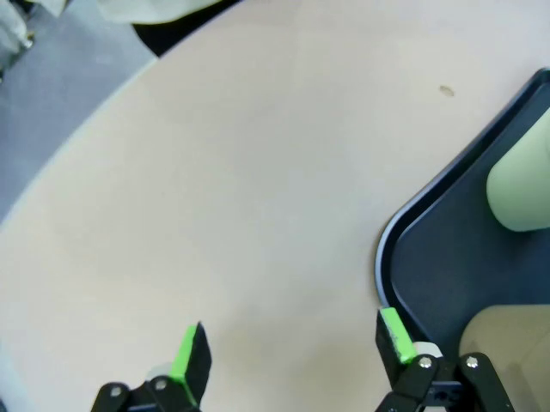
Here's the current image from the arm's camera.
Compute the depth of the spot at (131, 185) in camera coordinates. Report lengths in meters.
0.286
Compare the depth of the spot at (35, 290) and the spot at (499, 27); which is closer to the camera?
spot at (499, 27)
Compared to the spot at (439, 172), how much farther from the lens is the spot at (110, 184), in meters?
0.061
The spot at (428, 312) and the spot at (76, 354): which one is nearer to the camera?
spot at (428, 312)
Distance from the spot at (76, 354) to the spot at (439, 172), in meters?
0.394
